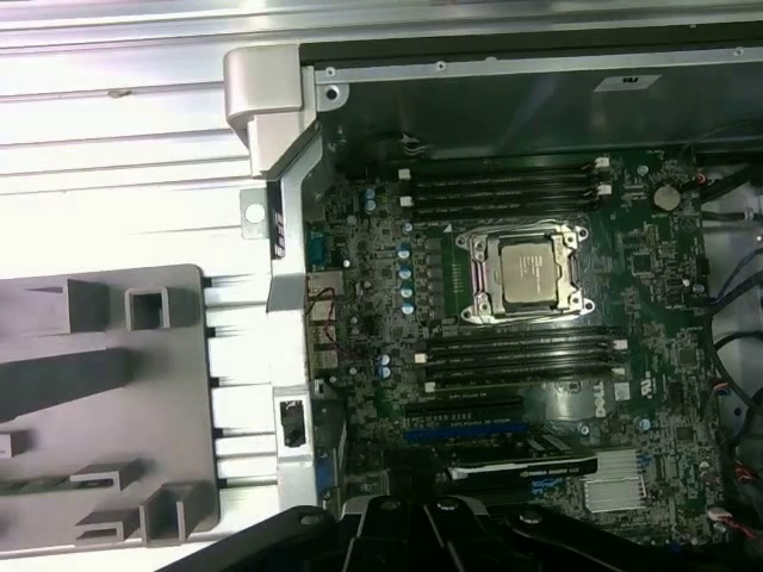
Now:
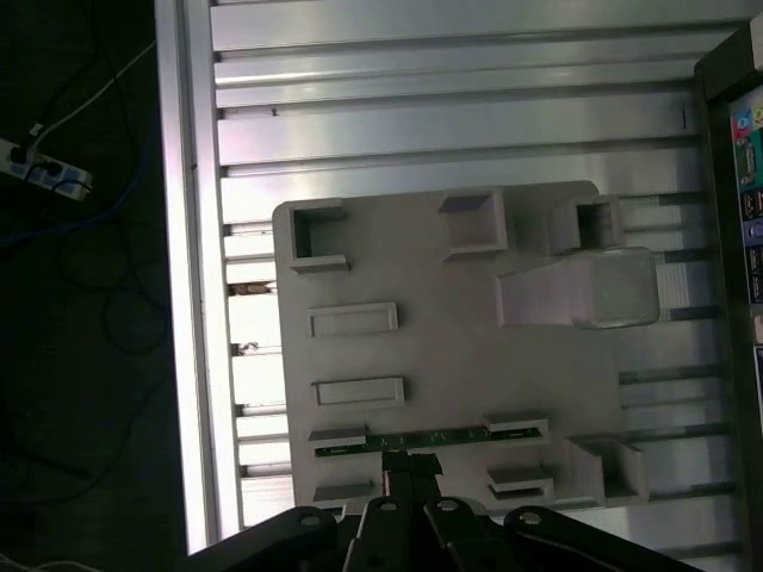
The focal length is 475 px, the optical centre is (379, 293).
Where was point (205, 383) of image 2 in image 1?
out of view
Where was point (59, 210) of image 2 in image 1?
out of view
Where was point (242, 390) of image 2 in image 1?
out of view
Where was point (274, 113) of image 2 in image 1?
out of view
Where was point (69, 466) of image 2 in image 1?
out of view
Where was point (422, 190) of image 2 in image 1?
[52, 272]
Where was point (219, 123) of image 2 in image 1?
out of view
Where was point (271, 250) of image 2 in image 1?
out of view
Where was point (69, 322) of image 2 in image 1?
out of view
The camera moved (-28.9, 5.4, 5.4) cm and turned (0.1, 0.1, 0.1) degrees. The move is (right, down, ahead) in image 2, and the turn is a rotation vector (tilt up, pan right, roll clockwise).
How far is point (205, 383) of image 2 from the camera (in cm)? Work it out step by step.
Match in image 1: out of view, so can't triangulate
Depth ≈ 31.3 cm
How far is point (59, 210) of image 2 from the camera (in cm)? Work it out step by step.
Match in image 1: out of view, so can't triangulate
Depth ≈ 112.3 cm
